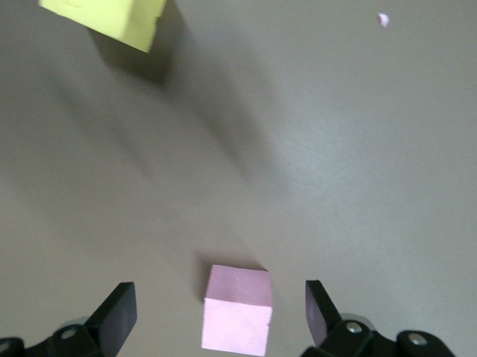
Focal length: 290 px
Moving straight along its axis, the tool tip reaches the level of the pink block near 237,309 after 10 centimetres.
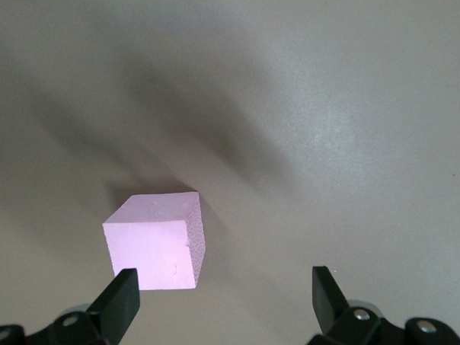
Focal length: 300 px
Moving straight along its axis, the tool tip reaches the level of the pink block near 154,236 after 6 centimetres.
